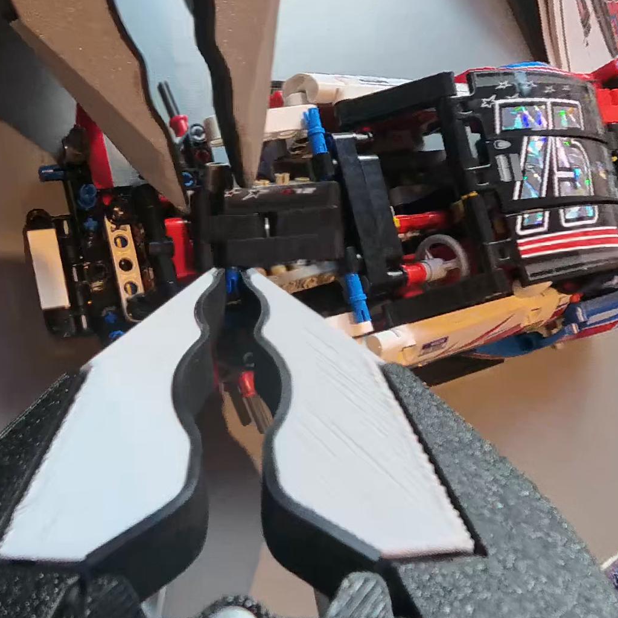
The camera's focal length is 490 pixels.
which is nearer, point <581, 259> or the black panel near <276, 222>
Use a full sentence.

For point <581, 259> versus the black panel near <276, 222>, closer to the camera is the black panel near <276, 222>.

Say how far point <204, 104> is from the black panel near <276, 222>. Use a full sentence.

The distance from point <204, 104> to the black panel near <276, 222> is 3.3 inches.

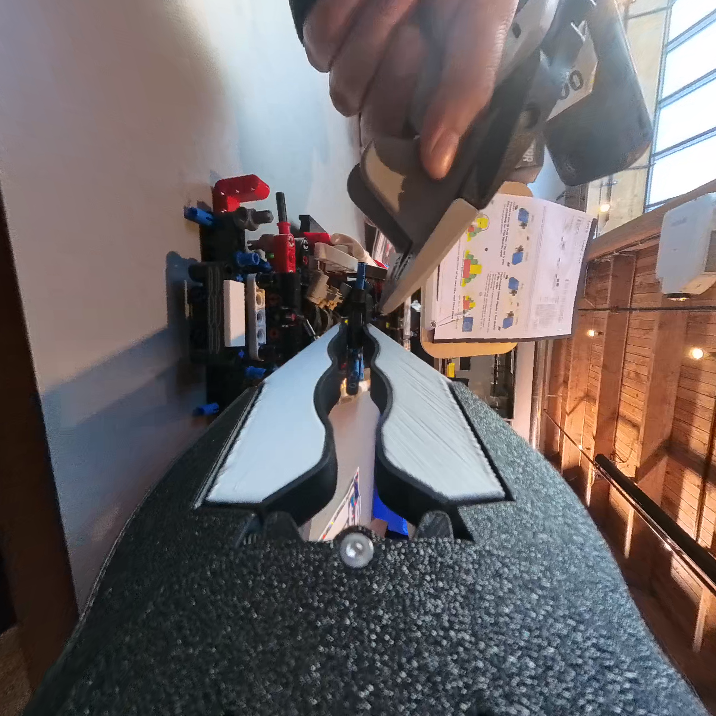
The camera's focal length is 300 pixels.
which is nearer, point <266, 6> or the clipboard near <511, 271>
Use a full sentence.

For point <266, 6> versus the clipboard near <511, 271>, closer to the camera is point <266, 6>.

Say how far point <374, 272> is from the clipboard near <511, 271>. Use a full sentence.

The distance from point <374, 272> to the clipboard near <511, 271> is 21.3 inches.

